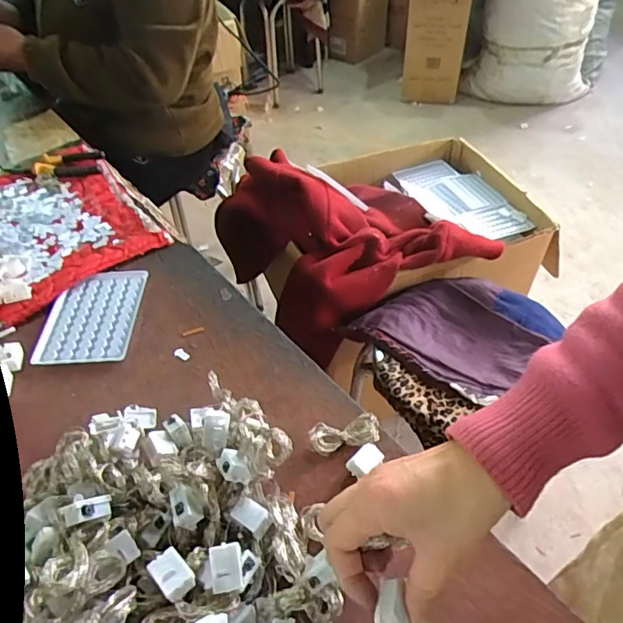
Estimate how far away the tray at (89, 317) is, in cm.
55.9
